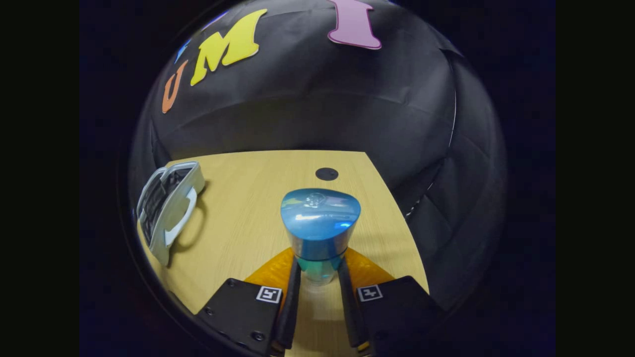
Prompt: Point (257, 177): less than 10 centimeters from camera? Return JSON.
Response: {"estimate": false}

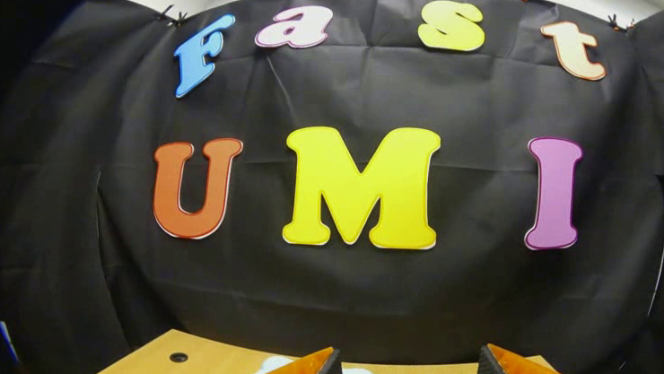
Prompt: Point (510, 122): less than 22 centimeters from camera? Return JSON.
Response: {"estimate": false}

